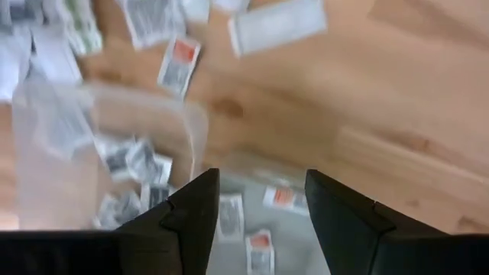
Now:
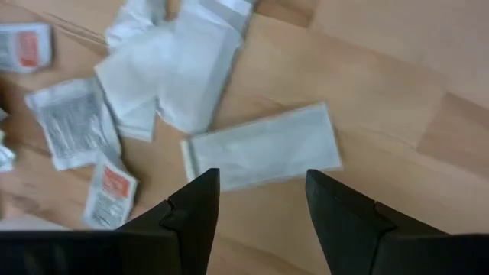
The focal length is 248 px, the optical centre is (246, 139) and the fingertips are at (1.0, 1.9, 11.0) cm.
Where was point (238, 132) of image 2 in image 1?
[268, 11]
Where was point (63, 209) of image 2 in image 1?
[141, 78]
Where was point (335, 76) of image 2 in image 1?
out of view
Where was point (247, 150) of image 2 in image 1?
[273, 22]
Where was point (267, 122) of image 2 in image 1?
[286, 2]
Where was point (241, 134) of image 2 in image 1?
[270, 12]
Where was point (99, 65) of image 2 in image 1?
out of view
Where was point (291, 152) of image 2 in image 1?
[298, 22]
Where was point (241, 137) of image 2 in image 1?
[270, 14]
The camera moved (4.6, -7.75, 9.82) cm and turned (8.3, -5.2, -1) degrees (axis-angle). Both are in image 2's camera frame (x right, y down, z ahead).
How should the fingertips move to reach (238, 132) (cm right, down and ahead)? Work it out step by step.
Match in image 1: (268, 11)
Lens distortion: small
Without the rotation = (268, 11) rotated by (-8.3, 5.2, 1) degrees = (291, 53)
Parallax in y = 53 - 132 = -79 px
Pixels from centre = 53 - 139 = -86 px
Depth = (focal length * move down - pixels from centre * move ahead) / parallax = (248 * (-7.75) - (-86) * 9.82) / (-79) = (-1922 - (-844.52)) / (-79) = -1077.48 / (-79) = 13.6 cm
Right of the camera = (x - centre x) * depth / focal length = (238 - 246) * 13.6 / 248 = -0.4 cm
Down from the camera = (y - centre y) * depth / focal length = (132 - 139) * 13.6 / 248 = -0.4 cm
Offset = (right, down, depth) - fingertips = (-0.4, -0.4, 13.6) - (1.0, 1.9, 11.0) = (-1.4, -2.3, 2.6) cm
Between the fingers? no
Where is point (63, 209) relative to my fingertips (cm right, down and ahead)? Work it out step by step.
Match in image 1: (141, 78)
Lens distortion: small
Without the rotation = (141, 78) rotated by (-8.3, 5.2, 1) degrees = (170, 115)
Parallax in x = 170 - 63 = 107 px
Pixels from centre = 170 - 246 = -76 px
Depth = (focal length * move right - pixels from centre * move ahead) / parallax = (248 * 4.6 - (-76) * 9.82) / 107 = (1140.8 - (-746.32)) / 107 = 1887.12 / 107 = 17.6 cm
Right of the camera ≈ -13.1 cm
Down from the camera ≈ 5.1 cm
Offset = (right, down, depth) - fingertips = (-13.1, 5.1, 17.6) - (1.0, 1.9, 11.0) = (-14.1, 3.2, 6.6) cm
Between the fingers? no
